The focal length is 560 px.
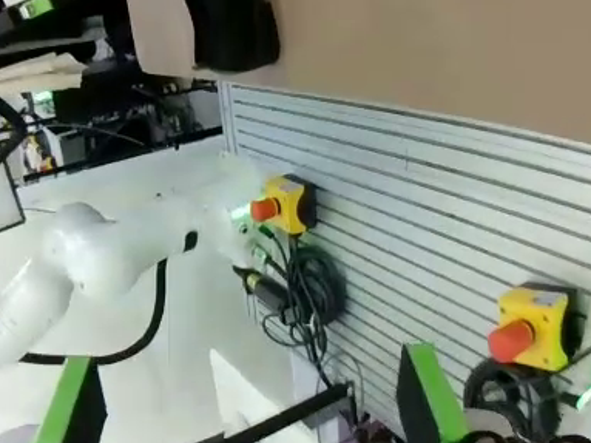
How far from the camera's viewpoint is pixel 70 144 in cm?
350.6

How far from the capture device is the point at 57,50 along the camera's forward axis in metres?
1.844

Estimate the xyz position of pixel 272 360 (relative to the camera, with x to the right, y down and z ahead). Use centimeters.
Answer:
(-5.0, 31.8, 125.8)

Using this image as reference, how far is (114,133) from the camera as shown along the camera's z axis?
3.477 m

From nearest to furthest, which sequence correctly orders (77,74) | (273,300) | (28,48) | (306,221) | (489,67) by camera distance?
(489,67) → (306,221) → (273,300) → (28,48) → (77,74)

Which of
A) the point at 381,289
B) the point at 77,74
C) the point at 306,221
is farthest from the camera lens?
the point at 77,74

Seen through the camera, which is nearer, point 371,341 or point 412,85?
point 412,85

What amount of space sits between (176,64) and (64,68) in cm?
116.8

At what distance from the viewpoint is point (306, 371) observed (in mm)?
1144

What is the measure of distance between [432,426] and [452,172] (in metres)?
0.595

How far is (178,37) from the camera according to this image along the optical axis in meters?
0.873

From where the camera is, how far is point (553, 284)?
1.916 ft

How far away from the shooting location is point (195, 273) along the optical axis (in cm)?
164.5

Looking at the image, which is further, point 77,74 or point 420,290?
point 77,74

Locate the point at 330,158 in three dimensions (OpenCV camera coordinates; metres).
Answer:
(0.056, -0.098, 0.872)

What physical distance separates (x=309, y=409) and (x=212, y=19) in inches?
20.83

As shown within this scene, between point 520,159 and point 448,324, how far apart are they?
279 millimetres

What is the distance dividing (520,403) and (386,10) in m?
0.495

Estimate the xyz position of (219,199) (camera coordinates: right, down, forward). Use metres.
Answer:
(-0.135, -0.039, 1.000)

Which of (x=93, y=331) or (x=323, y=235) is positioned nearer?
(x=323, y=235)

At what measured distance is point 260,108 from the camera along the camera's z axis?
1005mm

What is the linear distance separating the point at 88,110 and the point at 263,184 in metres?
2.151

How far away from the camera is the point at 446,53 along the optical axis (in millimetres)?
453
